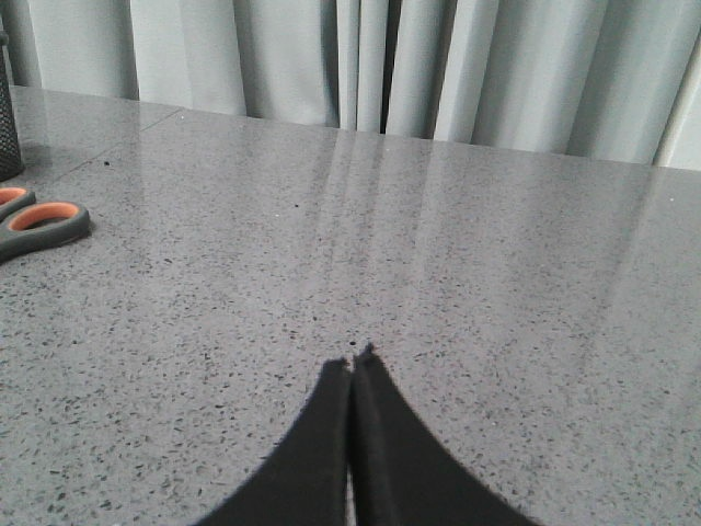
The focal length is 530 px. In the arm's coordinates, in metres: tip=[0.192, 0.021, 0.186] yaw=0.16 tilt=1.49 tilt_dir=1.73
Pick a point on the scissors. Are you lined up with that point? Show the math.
Scissors: pixel (33, 227)
Spot straight below the gripper: below the picture
Error right in the picture ≈ -0.192 m
Error up in the picture ≈ 0.216 m
Picture right, in the arm's axes = (cos(yaw), sin(yaw)) = (cos(0.16), sin(0.16)) = (0.987, 0.159)
Picture up, in the arm's axes = (-sin(yaw), cos(yaw)) = (-0.159, 0.987)
Move = error right · picture right + error up · picture up = -0.192 · (0.987, 0.159) + 0.216 · (-0.159, 0.987) = (-0.224, 0.183) m
New position = tip + move = (0.192, 0.021) + (-0.224, 0.183) = (-0.032, 0.204) m
Distance to move = √((-0.224)² + 0.183²) = 0.289 m
Lined up (within 0.02 m)? 0.289 ≥ 0.02, so no
